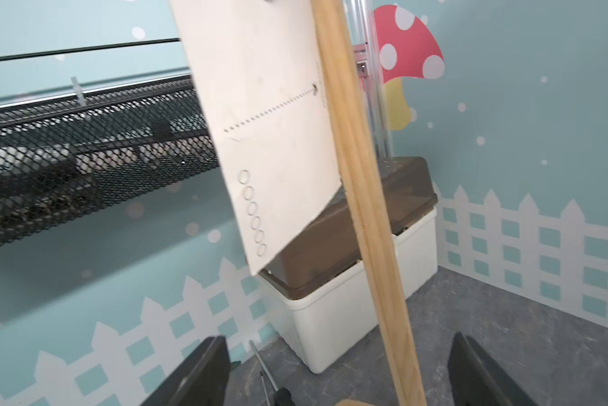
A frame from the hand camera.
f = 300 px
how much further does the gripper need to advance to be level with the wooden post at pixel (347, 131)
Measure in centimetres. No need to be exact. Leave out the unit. 15
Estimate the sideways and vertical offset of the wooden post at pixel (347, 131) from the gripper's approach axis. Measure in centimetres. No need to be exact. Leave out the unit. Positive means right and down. 1, -2
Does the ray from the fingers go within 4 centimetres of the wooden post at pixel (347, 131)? yes
